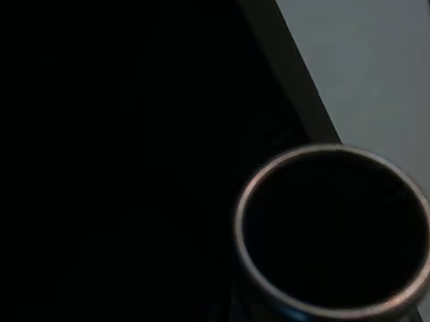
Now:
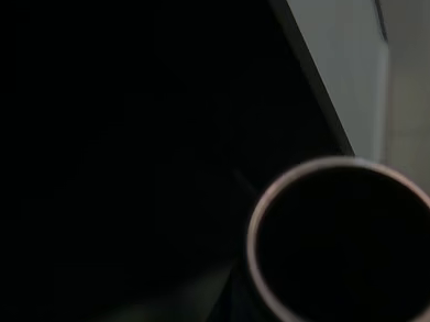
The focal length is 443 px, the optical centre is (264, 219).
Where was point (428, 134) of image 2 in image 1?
out of view
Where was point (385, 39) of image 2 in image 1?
out of view
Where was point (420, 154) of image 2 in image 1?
out of view
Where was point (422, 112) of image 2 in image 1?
out of view
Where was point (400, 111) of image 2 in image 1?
out of view
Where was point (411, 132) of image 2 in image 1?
out of view
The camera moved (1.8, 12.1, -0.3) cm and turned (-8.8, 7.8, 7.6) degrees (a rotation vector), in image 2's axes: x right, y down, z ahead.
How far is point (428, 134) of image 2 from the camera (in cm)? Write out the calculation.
Match in image 1: out of view, so can't triangulate
Estimated depth ≈ 85.7 cm
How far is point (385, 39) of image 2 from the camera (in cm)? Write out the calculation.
Match in image 1: out of view, so can't triangulate
Estimated depth ≈ 85.7 cm
